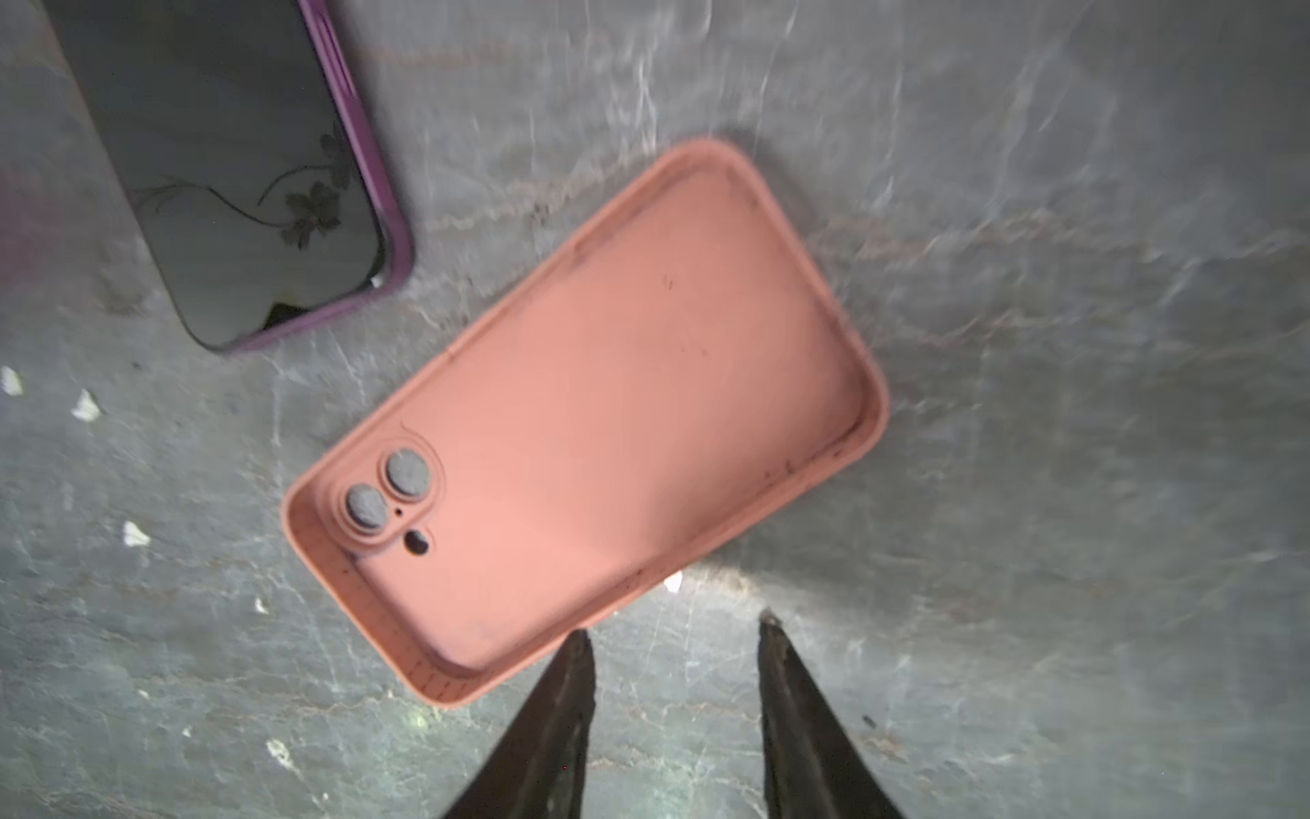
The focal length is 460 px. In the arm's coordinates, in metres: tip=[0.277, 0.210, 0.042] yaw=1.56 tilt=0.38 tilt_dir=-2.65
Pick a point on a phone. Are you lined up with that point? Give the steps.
Phone: pixel (225, 109)
Spot straight below the gripper: (687, 578)
Offset right in the picture ≈ -0.115 m
Offset up in the picture ≈ 0.113 m
Picture right, in the arm's axes = (cos(yaw), sin(yaw)) = (cos(1.56), sin(1.56)) = (0.011, 1.000)
Picture up, in the arm's axes = (-sin(yaw), cos(yaw)) = (-1.000, 0.011)
Move = offset right · picture right + offset up · picture up = -0.115 · (0.011, 1.000) + 0.113 · (-1.000, 0.011) = (-0.114, -0.114) m
Target = tip + move = (0.277, 0.210) + (-0.114, -0.114) = (0.163, 0.096) m
Distance to move = √((-0.114)² + (-0.114)²) = 0.161 m
Lined up (within 0.02 m)? 0.161 ≥ 0.02, so no
